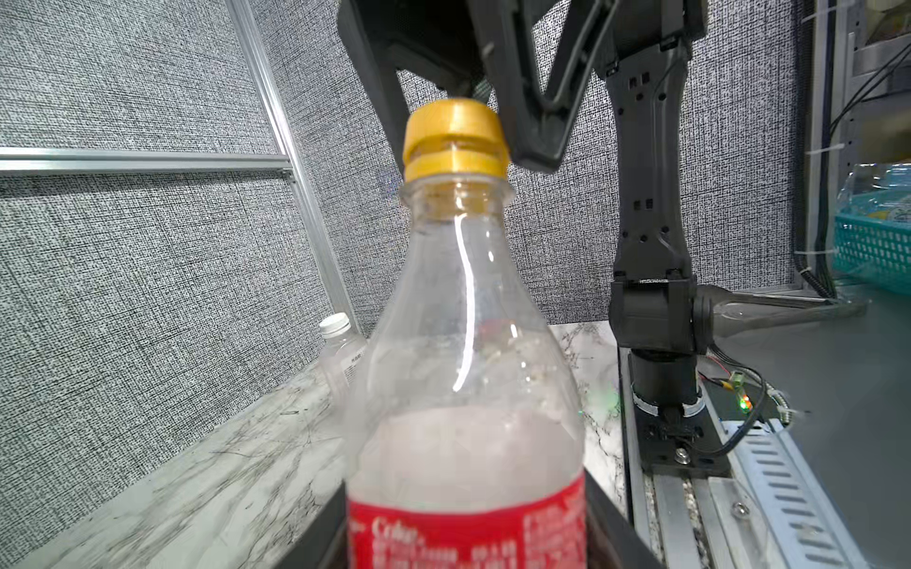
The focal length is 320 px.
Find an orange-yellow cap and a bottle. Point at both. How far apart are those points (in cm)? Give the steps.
Orange-yellow cap: pixel (453, 131), depth ≈ 7.4 cm
Bottle: pixel (343, 350), depth ≈ 45.1 cm
Difference across the image ≈ 20.6 cm
Depth difference = 45.1 − 7.4 = 37.7 cm
Distance = √(difference across the image² + depth difference²) = √(20.6² + 37.7²) = 43.0 cm
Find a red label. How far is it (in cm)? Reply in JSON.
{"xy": [529, 536], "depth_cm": 5.8}
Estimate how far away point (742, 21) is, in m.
0.462
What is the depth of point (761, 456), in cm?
27.8
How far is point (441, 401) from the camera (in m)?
0.061
